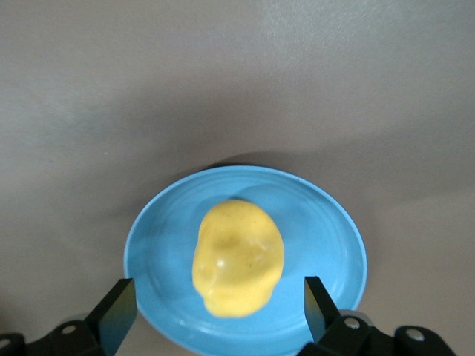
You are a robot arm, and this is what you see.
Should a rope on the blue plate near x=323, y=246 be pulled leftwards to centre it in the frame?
yes

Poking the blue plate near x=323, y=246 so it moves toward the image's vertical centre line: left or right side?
right

